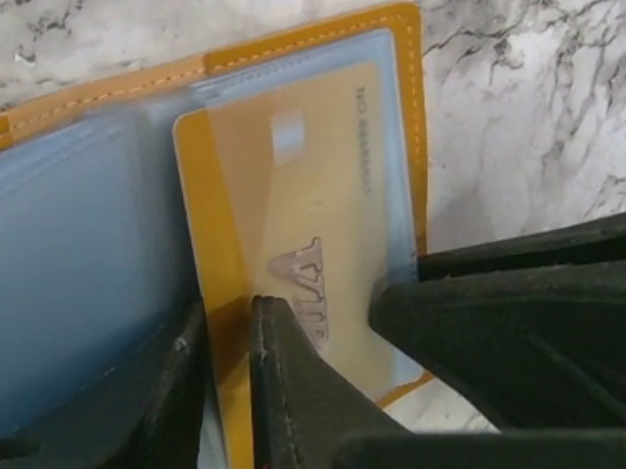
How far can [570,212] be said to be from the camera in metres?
0.246

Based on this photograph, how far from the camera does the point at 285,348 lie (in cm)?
11.0

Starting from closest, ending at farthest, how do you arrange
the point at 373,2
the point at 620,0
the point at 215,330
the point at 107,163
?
the point at 107,163 → the point at 215,330 → the point at 373,2 → the point at 620,0

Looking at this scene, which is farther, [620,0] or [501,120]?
[620,0]

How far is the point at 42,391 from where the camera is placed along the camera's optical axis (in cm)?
12.5

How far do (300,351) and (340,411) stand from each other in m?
0.023

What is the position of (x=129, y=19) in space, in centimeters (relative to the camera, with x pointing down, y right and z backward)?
(-4.0, -3.4, -13.0)

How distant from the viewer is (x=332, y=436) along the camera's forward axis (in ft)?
0.257

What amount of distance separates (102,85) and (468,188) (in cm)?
11.4

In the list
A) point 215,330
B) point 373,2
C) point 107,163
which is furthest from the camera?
point 373,2

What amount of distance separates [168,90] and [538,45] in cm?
12.6

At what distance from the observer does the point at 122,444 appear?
0.073m

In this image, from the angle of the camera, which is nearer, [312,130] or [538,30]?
[312,130]

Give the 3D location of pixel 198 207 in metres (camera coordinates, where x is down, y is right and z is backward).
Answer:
(-0.005, -0.022, -0.136)

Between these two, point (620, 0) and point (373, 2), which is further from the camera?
point (620, 0)

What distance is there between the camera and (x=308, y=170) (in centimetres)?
15.3

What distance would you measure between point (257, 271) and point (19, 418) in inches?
2.13

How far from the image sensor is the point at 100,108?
127 mm

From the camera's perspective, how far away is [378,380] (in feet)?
0.622

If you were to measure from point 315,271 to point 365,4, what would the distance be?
6.3 cm

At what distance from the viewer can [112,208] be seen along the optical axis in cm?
12.8

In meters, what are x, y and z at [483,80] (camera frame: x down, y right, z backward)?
(-0.042, 0.046, -0.201)

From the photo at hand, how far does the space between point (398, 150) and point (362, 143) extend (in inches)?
0.53
